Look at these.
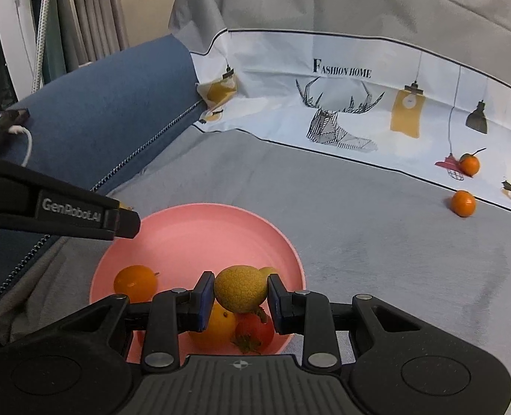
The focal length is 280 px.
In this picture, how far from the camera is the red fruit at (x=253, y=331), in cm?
20.1

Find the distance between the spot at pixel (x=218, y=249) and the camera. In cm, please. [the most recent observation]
28.1

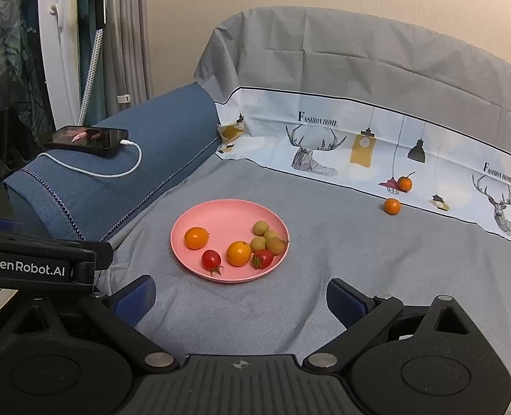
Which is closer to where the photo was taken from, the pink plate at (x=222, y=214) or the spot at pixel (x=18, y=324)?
spot at pixel (x=18, y=324)

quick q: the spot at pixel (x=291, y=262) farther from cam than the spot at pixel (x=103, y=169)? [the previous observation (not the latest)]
no

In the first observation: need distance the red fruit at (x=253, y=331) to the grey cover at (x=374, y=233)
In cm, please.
18.7

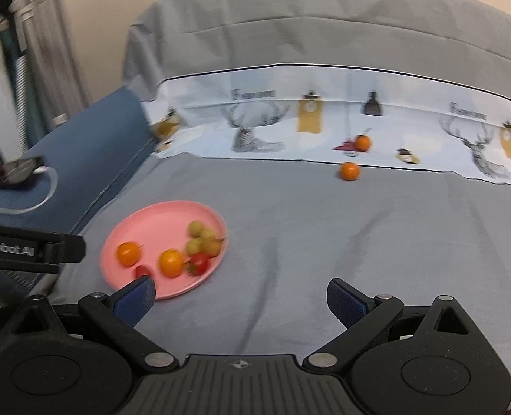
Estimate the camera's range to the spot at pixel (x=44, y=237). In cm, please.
9.9

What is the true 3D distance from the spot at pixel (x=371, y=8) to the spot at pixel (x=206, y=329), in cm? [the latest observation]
76.9

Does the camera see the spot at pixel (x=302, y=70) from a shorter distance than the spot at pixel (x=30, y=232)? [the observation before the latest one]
no

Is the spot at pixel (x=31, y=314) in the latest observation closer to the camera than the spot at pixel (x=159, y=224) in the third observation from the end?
yes

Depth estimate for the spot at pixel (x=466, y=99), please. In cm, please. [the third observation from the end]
40.6

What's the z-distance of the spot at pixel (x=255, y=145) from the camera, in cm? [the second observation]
78.5

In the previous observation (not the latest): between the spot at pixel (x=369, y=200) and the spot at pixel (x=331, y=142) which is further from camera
spot at pixel (x=331, y=142)

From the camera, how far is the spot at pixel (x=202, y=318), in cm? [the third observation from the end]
9.6

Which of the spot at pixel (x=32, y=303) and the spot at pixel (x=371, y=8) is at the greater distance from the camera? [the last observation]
spot at pixel (x=371, y=8)

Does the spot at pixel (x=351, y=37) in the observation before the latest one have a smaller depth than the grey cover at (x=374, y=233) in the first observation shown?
no

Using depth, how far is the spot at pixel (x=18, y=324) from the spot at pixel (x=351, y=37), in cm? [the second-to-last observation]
83.5

